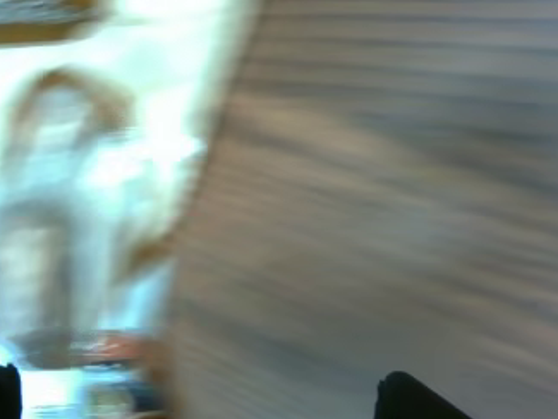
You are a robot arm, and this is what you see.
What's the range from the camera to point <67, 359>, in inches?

7.2

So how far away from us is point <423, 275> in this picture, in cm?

16.4

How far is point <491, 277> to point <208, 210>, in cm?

8.6

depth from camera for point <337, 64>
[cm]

17.0

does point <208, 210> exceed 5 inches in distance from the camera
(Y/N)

Y

